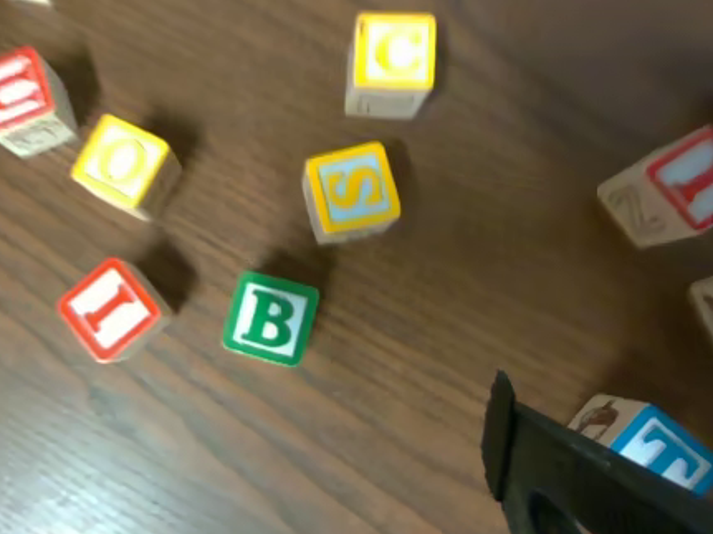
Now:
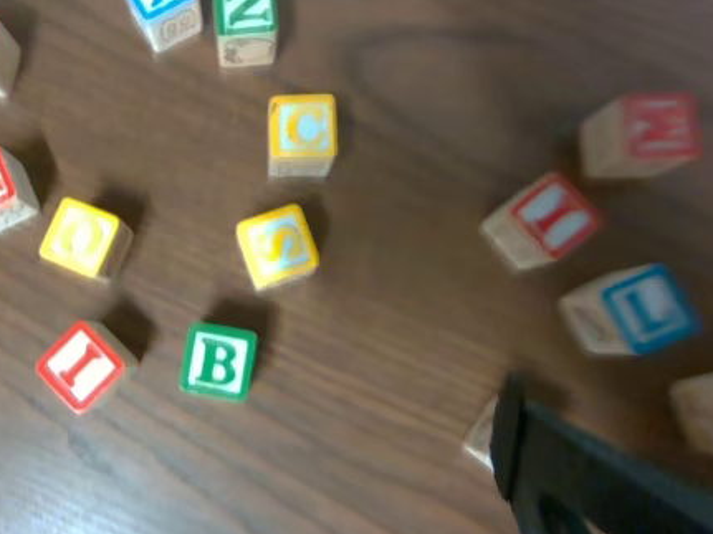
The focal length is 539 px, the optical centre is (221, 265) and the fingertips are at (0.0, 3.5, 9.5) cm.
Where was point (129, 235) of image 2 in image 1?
[177, 168]
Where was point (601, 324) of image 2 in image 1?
out of view
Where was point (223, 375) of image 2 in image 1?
[274, 336]
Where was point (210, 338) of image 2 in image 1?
[264, 290]
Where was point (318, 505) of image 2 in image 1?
[368, 498]
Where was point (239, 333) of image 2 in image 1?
[298, 288]
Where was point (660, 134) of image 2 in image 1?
out of view
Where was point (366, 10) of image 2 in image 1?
out of view
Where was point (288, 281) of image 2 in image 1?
[357, 237]
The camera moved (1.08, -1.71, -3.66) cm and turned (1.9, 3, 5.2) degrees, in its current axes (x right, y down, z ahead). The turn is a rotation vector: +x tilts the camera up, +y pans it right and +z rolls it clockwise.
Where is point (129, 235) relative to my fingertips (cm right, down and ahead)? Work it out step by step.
In image 1: (177, 168)
Lens distortion: small
Corrected for the turn = (177, 168) rotated by (-1.9, -3, -5.2) degrees = (141, 191)
Disparity in y = 191 − 235 = -44 px
Pixels from centre = 191 − 265 = -74 px
Depth = (focal length × move down − pixels from centre × move ahead) ÷ disparity = (539 × (-1.71) − (-74) × (-3.66)) ÷ (-44) = (-921.69 − 270.84) ÷ (-44) = -1192.53 ÷ (-44) = 27.1 cm
Right of the camera = (x − centre x) × depth ÷ focal length = (129 − 221) × 27.1 ÷ 539 = -4.6 cm
Down from the camera = (y − centre y) × depth ÷ focal length = (235 − 265) × 27.1 ÷ 539 = -1.5 cm
Offset = (right, down, depth) − fingertips = (-4.6, -1.5, 27.1) − (0.0, 3.5, 9.5) = (-4.6, -5.0, 17.6) cm
Between the fingers? no
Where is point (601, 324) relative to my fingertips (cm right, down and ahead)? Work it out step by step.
In image 1: out of view, so can't triangulate
Depth ≈ 23.4 cm
Right of the camera ≈ 16.7 cm
Down from the camera ≈ 2.6 cm
Offset = (right, down, depth) − fingertips = (16.7, 2.6, 23.4) − (0.0, 3.5, 9.5) = (16.7, -0.9, 13.9) cm
Between the fingers? no
